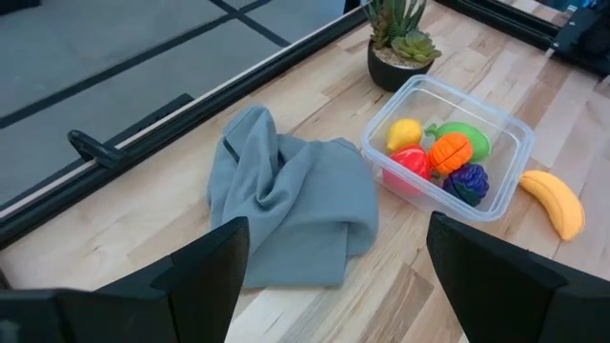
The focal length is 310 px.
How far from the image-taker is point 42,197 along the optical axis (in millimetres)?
334

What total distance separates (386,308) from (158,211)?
0.272m

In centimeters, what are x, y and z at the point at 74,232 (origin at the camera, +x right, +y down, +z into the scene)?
(-25.3, 6.3, 33.2)

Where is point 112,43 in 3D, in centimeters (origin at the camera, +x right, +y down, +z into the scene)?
(-115.5, -77.7, 180.9)

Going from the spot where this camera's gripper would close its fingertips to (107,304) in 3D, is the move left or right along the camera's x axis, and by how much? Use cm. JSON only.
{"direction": "left", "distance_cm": 3.9}

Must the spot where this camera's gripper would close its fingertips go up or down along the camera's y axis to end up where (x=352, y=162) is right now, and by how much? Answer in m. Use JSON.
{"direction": "up", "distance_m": 0.033}

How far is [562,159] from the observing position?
44.6cm

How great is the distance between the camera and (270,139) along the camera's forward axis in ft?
1.118

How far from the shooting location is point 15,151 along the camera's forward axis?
134.1 cm

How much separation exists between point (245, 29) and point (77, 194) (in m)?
1.906

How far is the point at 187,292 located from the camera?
0.065m

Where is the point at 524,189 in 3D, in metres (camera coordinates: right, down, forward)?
(0.291, 0.019, 0.411)

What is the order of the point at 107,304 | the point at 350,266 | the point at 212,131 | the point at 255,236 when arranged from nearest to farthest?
the point at 107,304 → the point at 255,236 → the point at 350,266 → the point at 212,131

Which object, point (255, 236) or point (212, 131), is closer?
point (255, 236)

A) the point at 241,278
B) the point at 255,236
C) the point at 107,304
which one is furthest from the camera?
the point at 255,236

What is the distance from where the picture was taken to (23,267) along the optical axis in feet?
1.013

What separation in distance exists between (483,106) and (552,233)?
0.178 meters

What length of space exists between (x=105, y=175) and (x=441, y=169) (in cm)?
39.5

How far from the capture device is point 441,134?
1.314 ft

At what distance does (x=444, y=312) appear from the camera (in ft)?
1.035

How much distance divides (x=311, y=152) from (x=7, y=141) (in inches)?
66.59

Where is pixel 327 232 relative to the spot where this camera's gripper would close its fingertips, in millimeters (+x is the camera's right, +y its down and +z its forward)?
(10, 40, 206)

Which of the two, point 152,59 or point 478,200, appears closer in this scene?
point 478,200

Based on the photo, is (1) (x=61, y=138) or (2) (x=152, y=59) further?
(2) (x=152, y=59)

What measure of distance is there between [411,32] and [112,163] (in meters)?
0.439

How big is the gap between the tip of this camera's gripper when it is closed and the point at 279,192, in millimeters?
191

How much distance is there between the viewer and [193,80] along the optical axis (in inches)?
66.03
